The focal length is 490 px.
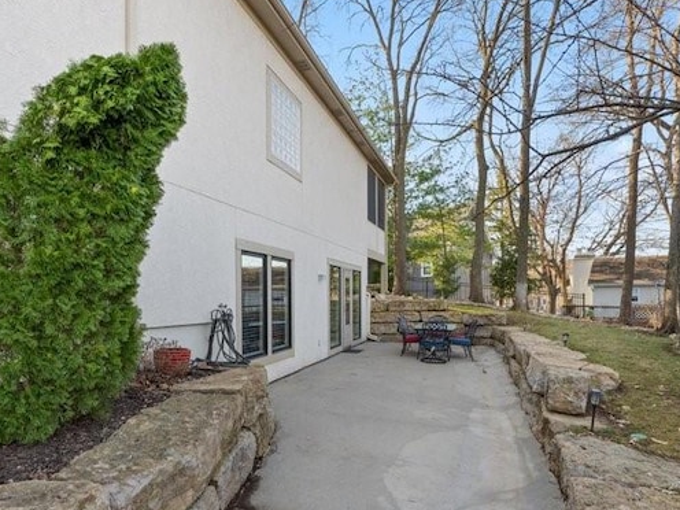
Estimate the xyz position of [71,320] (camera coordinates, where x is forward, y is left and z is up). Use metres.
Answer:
(2.68, 1.50, -0.36)

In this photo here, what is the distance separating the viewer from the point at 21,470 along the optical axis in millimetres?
2313

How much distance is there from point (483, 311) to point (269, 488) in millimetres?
10964

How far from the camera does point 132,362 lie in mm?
3102

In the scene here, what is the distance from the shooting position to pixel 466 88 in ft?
11.5

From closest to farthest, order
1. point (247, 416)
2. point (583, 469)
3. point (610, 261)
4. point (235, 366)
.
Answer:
point (583, 469), point (247, 416), point (235, 366), point (610, 261)

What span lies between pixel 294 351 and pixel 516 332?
4692 millimetres

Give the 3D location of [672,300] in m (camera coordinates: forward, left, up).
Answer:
(10.77, -7.04, -0.97)

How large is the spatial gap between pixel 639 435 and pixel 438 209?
20201 millimetres

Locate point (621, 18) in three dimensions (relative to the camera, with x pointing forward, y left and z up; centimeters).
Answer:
(530, -298, 251)

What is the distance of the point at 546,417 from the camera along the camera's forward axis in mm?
4687

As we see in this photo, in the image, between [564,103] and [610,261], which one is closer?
[564,103]

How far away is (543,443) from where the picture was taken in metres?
4.76

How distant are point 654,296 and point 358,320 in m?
22.9

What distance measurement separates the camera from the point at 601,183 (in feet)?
28.7

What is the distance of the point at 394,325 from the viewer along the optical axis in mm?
14256

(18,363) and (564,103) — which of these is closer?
(18,363)

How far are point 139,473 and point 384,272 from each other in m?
16.0

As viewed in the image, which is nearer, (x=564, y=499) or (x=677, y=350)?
(x=564, y=499)

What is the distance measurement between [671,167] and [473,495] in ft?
46.7

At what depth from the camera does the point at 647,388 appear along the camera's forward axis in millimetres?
5377

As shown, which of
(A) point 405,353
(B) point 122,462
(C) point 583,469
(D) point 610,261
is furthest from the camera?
(D) point 610,261

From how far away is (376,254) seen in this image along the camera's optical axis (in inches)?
615
